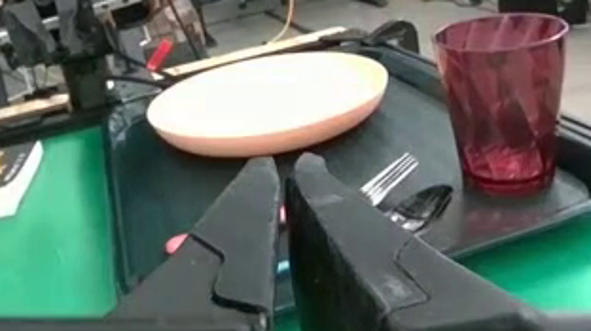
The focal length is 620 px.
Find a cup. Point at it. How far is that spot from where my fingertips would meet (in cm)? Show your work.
Where the fingertips would meet: at (294, 193), depth ≈ 10.9 cm
Cup: at (499, 52), depth ≈ 39.4 cm
Ahead = object depth − fingertip depth = 39.4 − 10.9 = 28.5 cm
Right of the fingertips ≈ 16.0 cm
Down from the fingertips ≈ -4.2 cm
Total distance = √(ahead² + right² + down²) = √(28.5² + 16.0² + (-4.2)²) = 33.0 cm
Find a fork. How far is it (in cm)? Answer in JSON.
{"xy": [398, 169], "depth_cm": 49.1}
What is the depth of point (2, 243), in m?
0.514
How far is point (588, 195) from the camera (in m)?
0.398
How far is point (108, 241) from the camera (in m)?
0.483
